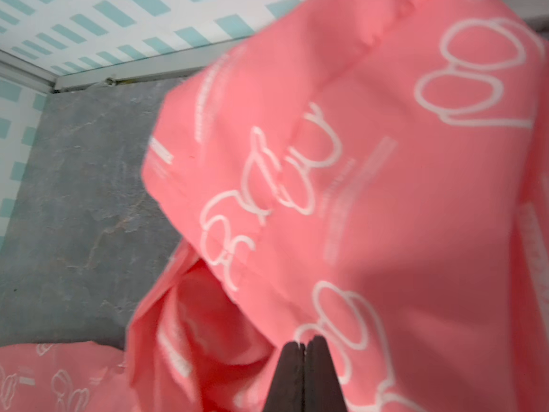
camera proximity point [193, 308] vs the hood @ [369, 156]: the hood @ [369, 156]
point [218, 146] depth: 5.4 inches
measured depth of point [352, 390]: 4.2 inches
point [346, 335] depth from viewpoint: 4.1 inches
